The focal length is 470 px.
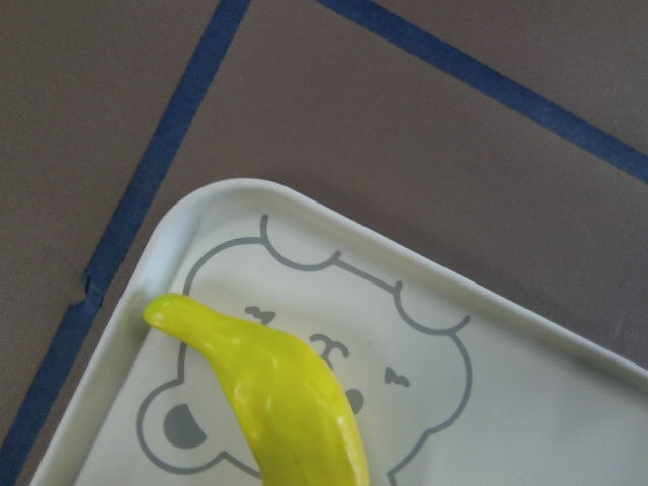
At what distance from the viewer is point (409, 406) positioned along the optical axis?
177 millimetres

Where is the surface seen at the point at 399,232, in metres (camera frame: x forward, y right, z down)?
(0.176, 0.028, -0.005)

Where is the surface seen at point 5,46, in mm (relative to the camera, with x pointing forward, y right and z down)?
(162, -110, -69)

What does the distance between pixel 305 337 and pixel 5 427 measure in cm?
11.1

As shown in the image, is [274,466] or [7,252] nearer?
[274,466]

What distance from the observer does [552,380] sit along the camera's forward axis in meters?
0.18

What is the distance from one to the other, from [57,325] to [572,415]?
0.640 feet

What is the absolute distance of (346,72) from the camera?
0.563ft

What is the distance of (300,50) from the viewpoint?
0.17 m

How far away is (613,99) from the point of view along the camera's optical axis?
180 millimetres

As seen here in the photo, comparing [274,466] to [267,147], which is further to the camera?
[267,147]

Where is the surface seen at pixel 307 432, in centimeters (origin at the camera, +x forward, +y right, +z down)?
(14.4, -0.5, 5.7)

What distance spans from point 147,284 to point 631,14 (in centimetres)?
20.6

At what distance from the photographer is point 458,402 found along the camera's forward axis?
17.8 cm

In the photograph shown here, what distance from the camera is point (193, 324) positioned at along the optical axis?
15.4 cm

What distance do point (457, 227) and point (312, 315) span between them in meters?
0.06

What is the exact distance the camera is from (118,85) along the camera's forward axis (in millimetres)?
165

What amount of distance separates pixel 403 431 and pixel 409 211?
83 mm

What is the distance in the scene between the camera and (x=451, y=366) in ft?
0.58

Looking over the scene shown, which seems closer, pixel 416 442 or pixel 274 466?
pixel 274 466

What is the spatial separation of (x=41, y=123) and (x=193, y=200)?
2.45 inches
